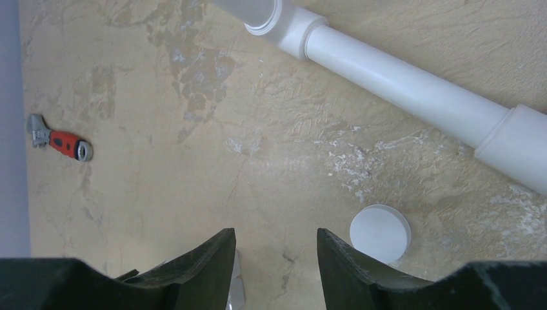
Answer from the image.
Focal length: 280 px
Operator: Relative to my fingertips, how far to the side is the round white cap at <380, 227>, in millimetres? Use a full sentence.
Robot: The lateral move that lines the hand up with the round white cap at <380, 227> is 72 millimetres to the right.
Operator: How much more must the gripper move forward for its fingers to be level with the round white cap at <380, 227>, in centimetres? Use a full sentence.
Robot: Moving straight along its axis, the tool tip reaches the level of the round white cap at <380, 227> after 2.4 centimetres.
